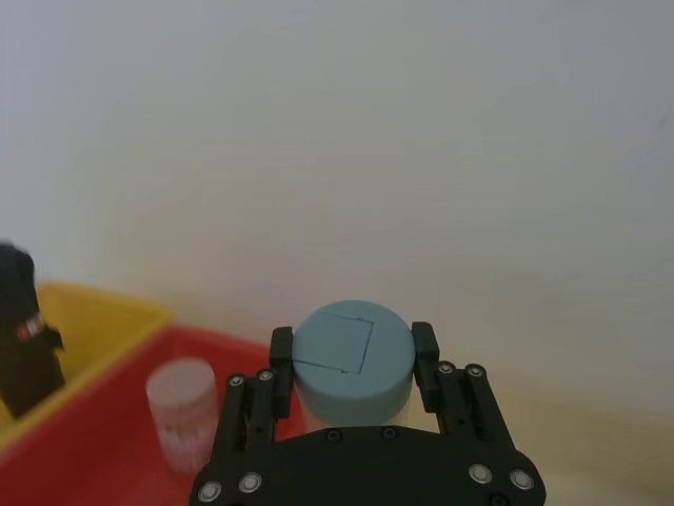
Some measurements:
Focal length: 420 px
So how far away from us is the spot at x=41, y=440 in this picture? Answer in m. 0.288 m
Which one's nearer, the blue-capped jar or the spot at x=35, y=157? the blue-capped jar
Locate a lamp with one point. not in view
